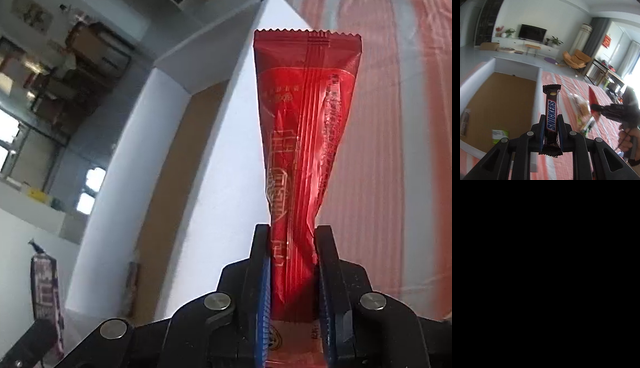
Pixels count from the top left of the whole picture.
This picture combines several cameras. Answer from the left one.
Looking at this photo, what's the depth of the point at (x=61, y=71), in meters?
Roughly 4.034 m from the viewpoint.
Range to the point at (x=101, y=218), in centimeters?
It's roughly 55.9 cm from the lens.
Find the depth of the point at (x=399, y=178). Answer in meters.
The depth is 0.264 m.
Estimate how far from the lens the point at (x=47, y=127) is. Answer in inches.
The depth is 176.1 in.
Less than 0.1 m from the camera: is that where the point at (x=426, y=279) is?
no
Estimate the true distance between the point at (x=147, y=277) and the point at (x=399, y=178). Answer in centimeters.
Roughly 40.2 cm.
